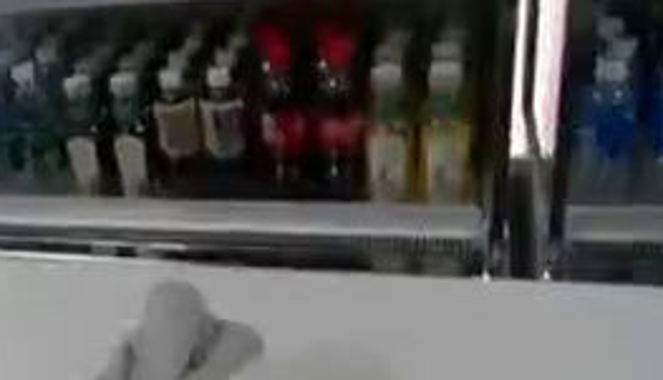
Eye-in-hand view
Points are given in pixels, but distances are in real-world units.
- Please give distance of the point at [505, 335] from the point at [230, 74].
- 34.4 in
- Could you work out the distance between the point at [303, 361] and the point at [634, 220]?
- 33.1 in
- Tell me if the point at [634, 220] is farther away than the point at [505, 335].
- Yes
- Which lies at the greater depth: the point at [230, 74] or the point at [303, 361]?
- The point at [230, 74]
- How far away from the viewer does the point at [149, 101] sit?
- 45.5 in
